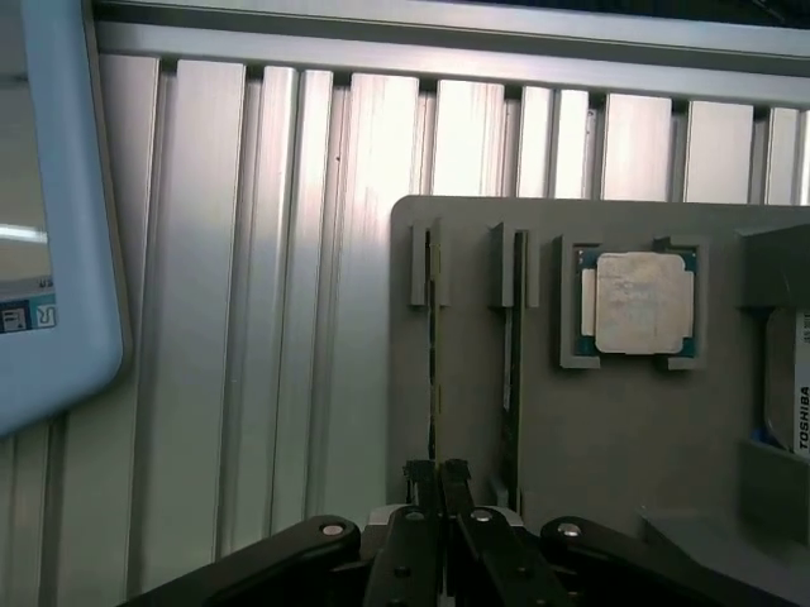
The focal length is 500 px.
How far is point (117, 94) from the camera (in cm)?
22.4
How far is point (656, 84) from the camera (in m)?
0.233
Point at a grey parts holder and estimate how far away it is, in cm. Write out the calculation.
Pixel: (623, 436)
Edges: (390, 358), (760, 371)
Size in pixels = √((760 - 390)² + (371 - 358)²) = 370 px
Actual size ≈ 16.9 cm
Distance from the camera = focal length × actual size / size in pixels = 500 × 16.9 / 370 = 22.8 cm
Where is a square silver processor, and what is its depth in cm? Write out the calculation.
Pixel: (637, 294)
Edges: (582, 303), (692, 303)
Size in pixels = 692 - 582 = 110 px
Actual size ≈ 4.8 cm
Distance from the camera = focal length × actual size / size in pixels = 500 × 4.8 / 110 = 21.8 cm
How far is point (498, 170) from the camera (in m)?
0.231
